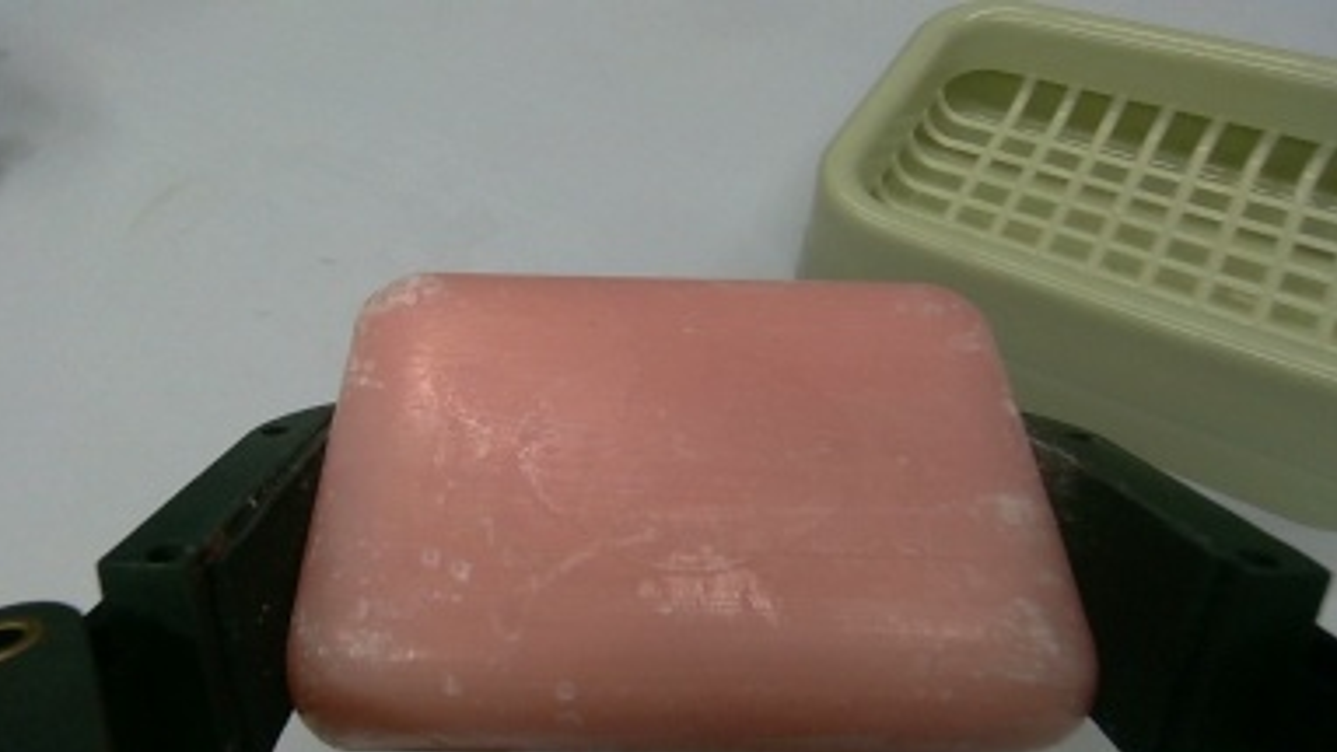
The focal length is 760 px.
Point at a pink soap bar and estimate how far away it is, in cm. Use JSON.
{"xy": [687, 540], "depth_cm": 7.0}
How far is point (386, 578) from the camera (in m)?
0.068
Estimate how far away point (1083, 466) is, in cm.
7.8
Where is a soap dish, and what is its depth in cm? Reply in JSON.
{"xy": [1083, 166], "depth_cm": 16.6}
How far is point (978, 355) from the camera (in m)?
0.082
